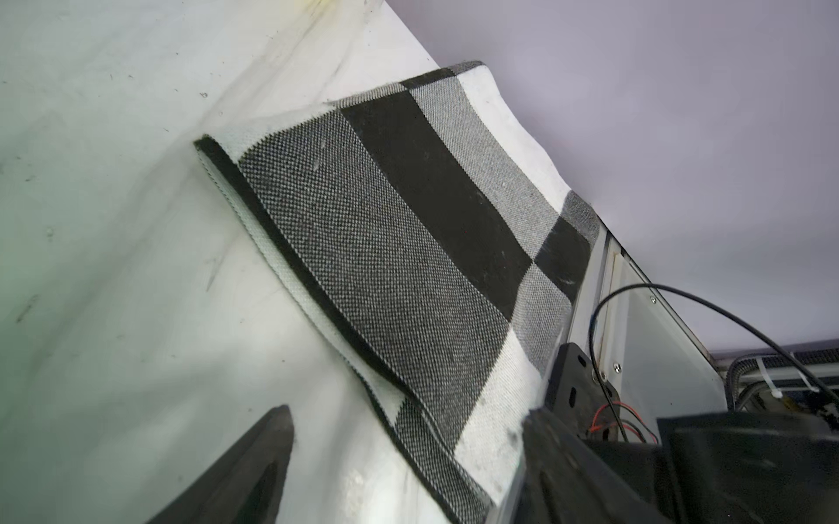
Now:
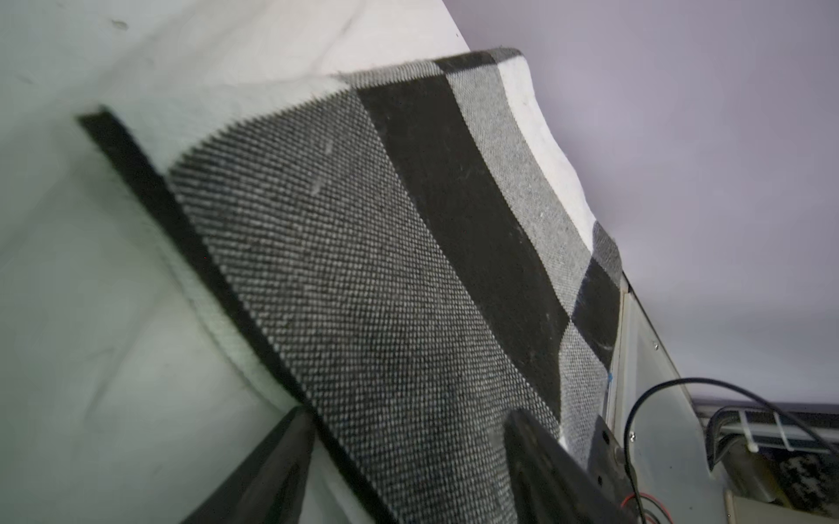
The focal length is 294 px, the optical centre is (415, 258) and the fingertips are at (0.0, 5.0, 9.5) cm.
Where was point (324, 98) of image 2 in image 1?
[319, 117]
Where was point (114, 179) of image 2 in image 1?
[211, 171]
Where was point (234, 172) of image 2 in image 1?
[270, 160]
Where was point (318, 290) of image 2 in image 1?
[322, 226]
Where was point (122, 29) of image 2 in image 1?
[205, 97]
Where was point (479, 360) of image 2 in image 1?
[440, 277]
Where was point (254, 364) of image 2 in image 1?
[286, 272]
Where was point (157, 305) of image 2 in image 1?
[234, 237]
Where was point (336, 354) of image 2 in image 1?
[335, 262]
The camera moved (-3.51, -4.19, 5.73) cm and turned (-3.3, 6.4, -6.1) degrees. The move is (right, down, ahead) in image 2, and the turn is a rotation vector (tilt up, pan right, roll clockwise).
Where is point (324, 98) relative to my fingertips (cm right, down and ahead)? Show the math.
Same point in image 1: (319, 117)
Lens distortion: small
Corrected for the turn = (319, 117) rotated by (3.3, -6.4, 6.1) degrees = (295, 77)
Disparity in x = 295 - 324 = -29 px
Pixels from centre = 295 - 415 = -120 px
Depth = (focal length * move right - pixels from centre * move ahead) / disparity = (294 * (-3.51) - (-120) * 5.73) / (-29) = (-1031.94 - (-687.6)) / (-29) = -344.34 / (-29) = 11.9 cm
Right of the camera ~ -3.6 cm
Down from the camera ~ -6.1 cm
Offset = (right, down, depth) - fingertips = (-3.6, -6.1, 11.9) - (0.0, 5.0, 9.5) = (-3.6, -11.1, 2.4) cm
Between the fingers? no
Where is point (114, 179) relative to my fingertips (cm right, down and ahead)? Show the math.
Same point in image 1: (211, 171)
Lens distortion: small, but non-square pixels can throw off triangulation
Estimated depth ~ 8.5 cm
Right of the camera ~ -8.7 cm
Down from the camera ~ -2.1 cm
Offset = (right, down, depth) - fingertips = (-8.7, -2.1, 8.5) - (0.0, 5.0, 9.5) = (-8.7, -7.1, -1.0) cm
Between the fingers? no
